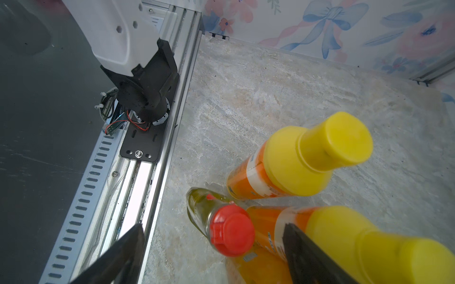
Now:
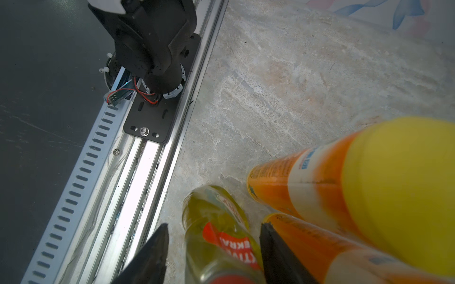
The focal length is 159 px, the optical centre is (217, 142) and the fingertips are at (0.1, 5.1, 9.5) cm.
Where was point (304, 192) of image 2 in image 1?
[255, 177]
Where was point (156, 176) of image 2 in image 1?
[151, 191]
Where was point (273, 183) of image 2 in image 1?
[242, 178]
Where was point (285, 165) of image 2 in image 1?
[246, 163]
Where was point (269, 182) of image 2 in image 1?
[241, 179]
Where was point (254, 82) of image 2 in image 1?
[225, 105]
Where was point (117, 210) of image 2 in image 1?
[118, 225]
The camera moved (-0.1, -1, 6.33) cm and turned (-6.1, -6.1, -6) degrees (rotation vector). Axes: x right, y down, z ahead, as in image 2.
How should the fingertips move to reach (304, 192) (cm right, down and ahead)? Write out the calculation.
In image 1: (255, 177)
Lens distortion: small
Corrected for the turn = (255, 177) rotated by (6.1, 6.1, 6) degrees = (269, 165)
Disparity in x = 269 − 304 = -35 px
Pixels from centre = 269 − 217 = 52 px
Depth = (focal length × move right − pixels from centre × move ahead) ÷ disparity = (159 × (-0.1) − 52 × 6.33) ÷ (-35) = (-15.9 − 329.16) ÷ (-35) = -345.06 ÷ (-35) = 9.9 cm
Right of the camera ≈ 5.4 cm
Down from the camera ≈ 2.9 cm
From the fingertips = (right, down, depth) − fingertips = (5.4, 2.9, 9.9) − (0.1, 5.1, 9.5) = (5.3, -2.2, 0.4) cm
Is that point where the fingertips would close? no
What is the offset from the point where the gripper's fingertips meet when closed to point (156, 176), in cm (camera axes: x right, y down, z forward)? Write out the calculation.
In image 1: (151, 191)
Lens distortion: small
Corrected for the turn = (151, 191) rotated by (6.1, 6.1, 6) degrees = (168, 166)
Disparity in x = 168 − 156 = 12 px
Pixels from centre = 168 − 217 = -49 px
Depth = (focal length × move right − pixels from centre × move ahead) ÷ disparity = (159 × (-0.1) − (-49) × 6.33) ÷ 12 = (-15.9 − (-310.17)) ÷ 12 = 294.27 ÷ 12 = 24.5 cm
Right of the camera ≈ -9.4 cm
Down from the camera ≈ 4.9 cm
From the fingertips = (right, down, depth) − fingertips = (-9.4, 4.9, 24.5) − (0.1, 5.1, 9.5) = (-9.5, -0.2, 15.0) cm
Is that point where the fingertips would close? no
